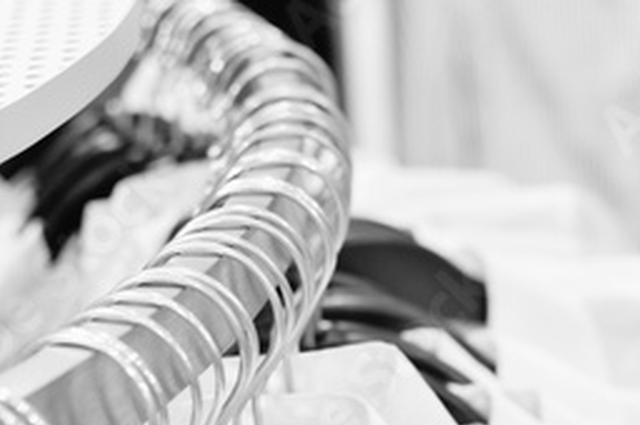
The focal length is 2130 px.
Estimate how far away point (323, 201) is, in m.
0.717
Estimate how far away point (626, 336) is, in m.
1.082
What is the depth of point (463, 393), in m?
0.824
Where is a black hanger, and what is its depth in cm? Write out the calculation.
Pixel: (416, 356)
Endpoints: (323, 323), (486, 416)
Size in the image = sqrt((486 - 323)^2 + (416 - 323)^2) = 188 px
Real size ≈ 7.2 cm
Depth = focal length * real size / size in the image = 2130 * 7.2 / 188 = 81.6 cm
